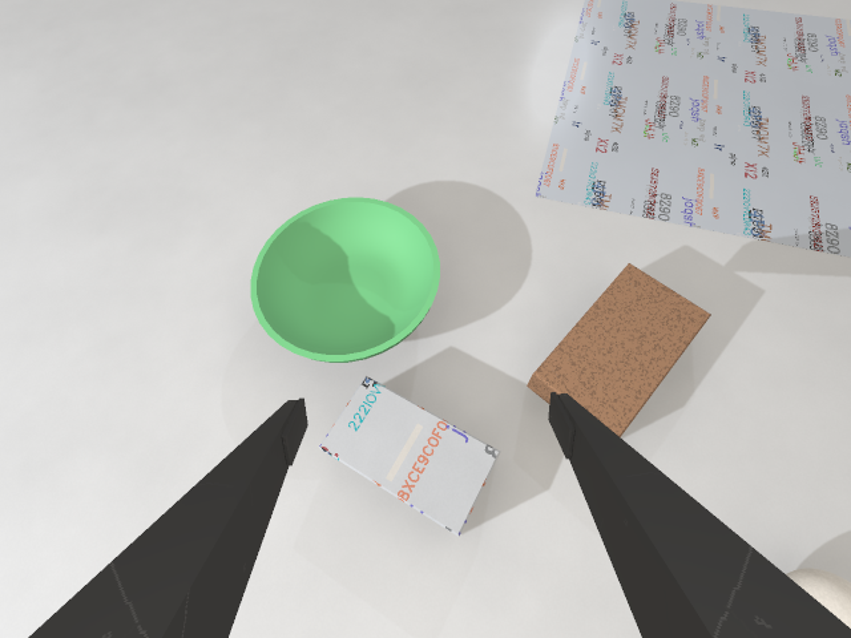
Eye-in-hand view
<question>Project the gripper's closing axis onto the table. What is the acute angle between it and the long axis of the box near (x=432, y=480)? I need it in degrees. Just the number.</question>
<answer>31</answer>
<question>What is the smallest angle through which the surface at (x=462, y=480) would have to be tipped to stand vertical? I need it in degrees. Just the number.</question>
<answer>90</answer>
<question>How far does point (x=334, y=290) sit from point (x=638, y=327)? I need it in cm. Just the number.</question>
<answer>14.8</answer>
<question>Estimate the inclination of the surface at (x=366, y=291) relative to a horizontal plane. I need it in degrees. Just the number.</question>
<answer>0</answer>
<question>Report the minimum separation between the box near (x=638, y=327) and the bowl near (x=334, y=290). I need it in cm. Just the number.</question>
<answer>5.3</answer>
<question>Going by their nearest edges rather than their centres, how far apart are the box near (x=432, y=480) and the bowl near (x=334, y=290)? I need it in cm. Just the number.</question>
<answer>0.7</answer>
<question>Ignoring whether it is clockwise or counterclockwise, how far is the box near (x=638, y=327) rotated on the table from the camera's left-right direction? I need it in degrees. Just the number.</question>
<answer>47</answer>
